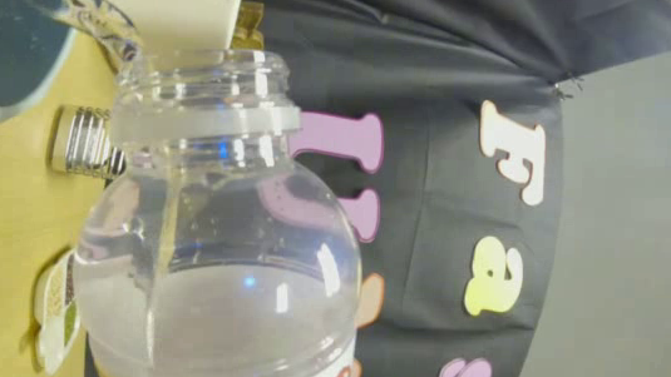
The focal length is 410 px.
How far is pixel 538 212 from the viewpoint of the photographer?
1.29 meters

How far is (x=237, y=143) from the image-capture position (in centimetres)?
7.9

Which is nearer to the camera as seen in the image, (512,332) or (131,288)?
(131,288)

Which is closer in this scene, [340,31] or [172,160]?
[172,160]

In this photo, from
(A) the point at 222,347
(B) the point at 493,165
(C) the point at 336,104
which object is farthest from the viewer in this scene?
(B) the point at 493,165

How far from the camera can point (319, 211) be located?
8.7 centimetres

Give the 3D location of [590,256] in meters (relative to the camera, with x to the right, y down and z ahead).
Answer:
(0.983, 0.253, 1.320)

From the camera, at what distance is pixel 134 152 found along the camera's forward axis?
0.08 metres

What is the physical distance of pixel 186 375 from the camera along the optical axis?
6.7 centimetres

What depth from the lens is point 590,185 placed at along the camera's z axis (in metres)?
1.37

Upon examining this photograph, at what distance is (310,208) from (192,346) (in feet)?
0.13

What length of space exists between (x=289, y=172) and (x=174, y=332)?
0.04 metres

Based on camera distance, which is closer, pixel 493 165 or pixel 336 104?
pixel 336 104

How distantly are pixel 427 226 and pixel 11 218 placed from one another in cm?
92.8

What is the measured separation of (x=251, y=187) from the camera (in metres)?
0.08

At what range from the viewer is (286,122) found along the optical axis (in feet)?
0.28

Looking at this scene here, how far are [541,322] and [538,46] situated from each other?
3.586 ft

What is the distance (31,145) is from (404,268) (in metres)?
0.87

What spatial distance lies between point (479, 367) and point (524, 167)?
73.7 cm

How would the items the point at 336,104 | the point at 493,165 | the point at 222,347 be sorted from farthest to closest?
the point at 493,165, the point at 336,104, the point at 222,347

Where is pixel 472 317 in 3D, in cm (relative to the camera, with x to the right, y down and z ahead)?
(41.8, 41.5, 111.0)

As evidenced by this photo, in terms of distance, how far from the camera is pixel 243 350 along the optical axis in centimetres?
7.0

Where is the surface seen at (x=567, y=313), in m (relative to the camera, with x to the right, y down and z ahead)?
(0.914, 0.499, 1.318)
